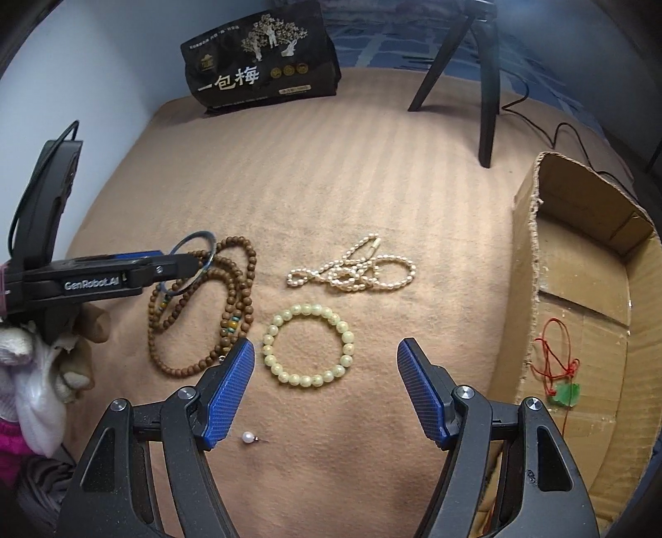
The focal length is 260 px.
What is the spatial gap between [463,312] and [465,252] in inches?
1.86

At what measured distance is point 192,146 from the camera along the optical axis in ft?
1.04

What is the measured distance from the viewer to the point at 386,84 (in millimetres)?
292

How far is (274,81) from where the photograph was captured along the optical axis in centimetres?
28.5

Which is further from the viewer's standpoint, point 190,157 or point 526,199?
point 190,157

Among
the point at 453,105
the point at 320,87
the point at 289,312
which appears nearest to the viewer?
the point at 289,312

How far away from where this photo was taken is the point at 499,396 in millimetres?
100

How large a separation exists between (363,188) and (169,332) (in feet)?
0.71

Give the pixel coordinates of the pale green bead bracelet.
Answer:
(308, 345)

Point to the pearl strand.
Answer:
(351,268)

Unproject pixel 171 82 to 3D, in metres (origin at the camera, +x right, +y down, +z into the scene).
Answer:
(-0.403, -0.502, 0.427)

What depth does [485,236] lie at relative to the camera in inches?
6.78

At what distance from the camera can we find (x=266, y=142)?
10.80 inches

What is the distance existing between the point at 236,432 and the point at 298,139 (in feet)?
0.96

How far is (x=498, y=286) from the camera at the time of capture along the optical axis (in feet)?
0.51

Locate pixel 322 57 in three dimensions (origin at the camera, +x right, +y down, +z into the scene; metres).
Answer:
(-0.004, -0.291, 0.249)

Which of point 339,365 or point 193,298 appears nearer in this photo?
point 339,365

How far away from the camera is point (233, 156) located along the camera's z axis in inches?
10.90

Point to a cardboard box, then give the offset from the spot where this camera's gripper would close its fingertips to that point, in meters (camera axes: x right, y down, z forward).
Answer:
(533, 232), offset (0.109, -0.059, -0.029)

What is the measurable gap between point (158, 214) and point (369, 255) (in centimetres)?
26.4

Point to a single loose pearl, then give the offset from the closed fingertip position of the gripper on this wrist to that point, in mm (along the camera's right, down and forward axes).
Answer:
[248, 436], offset (-54, 73, 14)

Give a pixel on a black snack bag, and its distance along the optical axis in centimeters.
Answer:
(265, 63), 26.3 centimeters

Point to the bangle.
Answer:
[212, 250]
